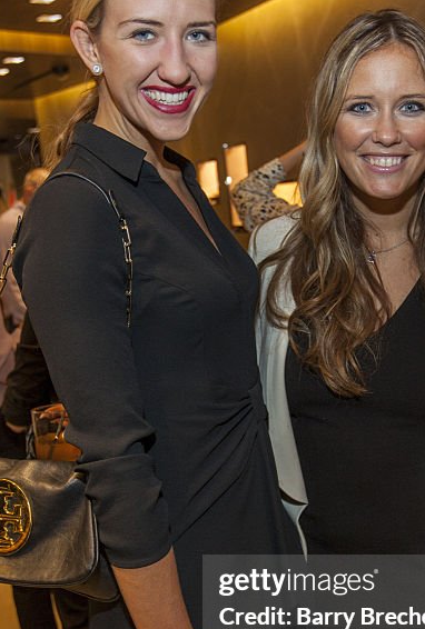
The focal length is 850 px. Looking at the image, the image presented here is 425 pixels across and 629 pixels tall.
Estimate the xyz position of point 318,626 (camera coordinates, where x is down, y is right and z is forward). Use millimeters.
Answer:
(540, 183, 1412)

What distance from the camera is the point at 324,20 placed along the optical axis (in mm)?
6192

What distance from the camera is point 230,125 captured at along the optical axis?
24.1ft

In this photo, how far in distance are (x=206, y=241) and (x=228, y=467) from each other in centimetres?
32

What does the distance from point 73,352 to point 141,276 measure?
141mm

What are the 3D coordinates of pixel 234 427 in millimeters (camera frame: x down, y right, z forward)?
(163, 31, 1216)

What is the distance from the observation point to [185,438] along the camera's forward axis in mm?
1144

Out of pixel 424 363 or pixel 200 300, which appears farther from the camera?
pixel 424 363

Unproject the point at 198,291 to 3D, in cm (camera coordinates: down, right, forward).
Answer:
(-3, -2, 112)

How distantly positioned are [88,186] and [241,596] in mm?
610

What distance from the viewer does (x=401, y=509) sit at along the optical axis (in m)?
1.40

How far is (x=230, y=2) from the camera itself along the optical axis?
6.59m

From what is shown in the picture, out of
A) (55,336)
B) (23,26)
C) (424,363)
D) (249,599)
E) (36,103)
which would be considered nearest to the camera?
(55,336)

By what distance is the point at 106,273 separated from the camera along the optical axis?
102 cm

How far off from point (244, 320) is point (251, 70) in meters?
6.12

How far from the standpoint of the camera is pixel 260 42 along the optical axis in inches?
271

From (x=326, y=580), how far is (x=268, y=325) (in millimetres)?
458

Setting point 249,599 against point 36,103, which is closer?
point 249,599

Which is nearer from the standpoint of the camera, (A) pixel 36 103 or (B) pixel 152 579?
(B) pixel 152 579

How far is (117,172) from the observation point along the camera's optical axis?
1144mm

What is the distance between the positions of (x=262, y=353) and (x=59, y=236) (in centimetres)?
55

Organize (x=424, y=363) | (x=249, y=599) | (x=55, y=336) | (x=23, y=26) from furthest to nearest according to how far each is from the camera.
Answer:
1. (x=23, y=26)
2. (x=424, y=363)
3. (x=249, y=599)
4. (x=55, y=336)

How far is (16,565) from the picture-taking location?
1.10m
